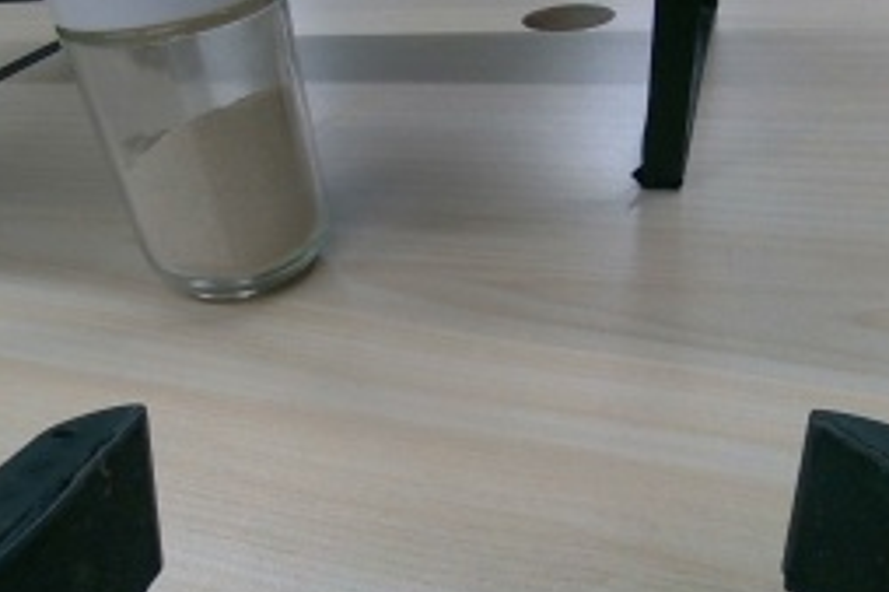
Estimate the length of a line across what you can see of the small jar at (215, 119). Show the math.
Real size ≈ 5.9 cm
Opposite edges: (101, 142), (304, 102)
Size in pixels = √((304 - 101)² + (142 - 102)²) = 207 px
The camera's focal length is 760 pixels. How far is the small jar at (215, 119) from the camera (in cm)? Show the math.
Depth = focal length · real size / size in pixels = 760 · 5.9 / 207 = 21.7 cm
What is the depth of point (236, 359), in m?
0.216
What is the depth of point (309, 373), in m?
0.207
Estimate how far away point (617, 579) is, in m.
0.149
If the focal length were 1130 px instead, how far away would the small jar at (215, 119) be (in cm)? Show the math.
Depth = focal length · real size / size in pixels = 1130 · 5.9 / 207 = 32.2 cm
